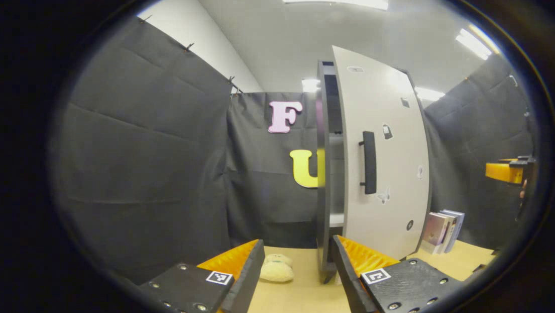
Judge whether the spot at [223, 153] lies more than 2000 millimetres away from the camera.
Nope

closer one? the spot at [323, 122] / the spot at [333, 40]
The spot at [323, 122]

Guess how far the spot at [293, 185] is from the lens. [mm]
1139 millimetres

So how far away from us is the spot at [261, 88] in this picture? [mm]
3124 millimetres

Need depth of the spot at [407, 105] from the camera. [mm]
368 millimetres

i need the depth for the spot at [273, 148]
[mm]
1245 millimetres

